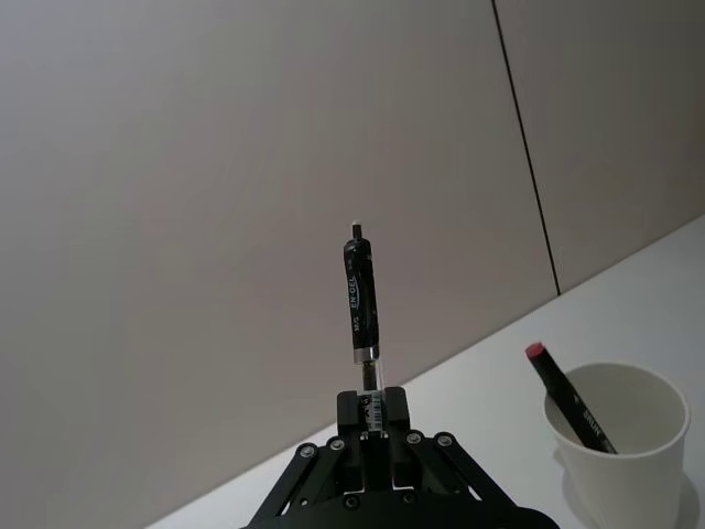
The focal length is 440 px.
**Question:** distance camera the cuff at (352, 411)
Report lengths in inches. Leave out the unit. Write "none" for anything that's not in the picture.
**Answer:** none

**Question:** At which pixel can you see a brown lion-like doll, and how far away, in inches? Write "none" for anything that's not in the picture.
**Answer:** none

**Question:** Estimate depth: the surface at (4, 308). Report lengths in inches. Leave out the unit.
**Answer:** 15.2

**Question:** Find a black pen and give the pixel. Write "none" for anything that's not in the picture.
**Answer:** (360, 295)

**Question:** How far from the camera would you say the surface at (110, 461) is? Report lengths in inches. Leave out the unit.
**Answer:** 17.9

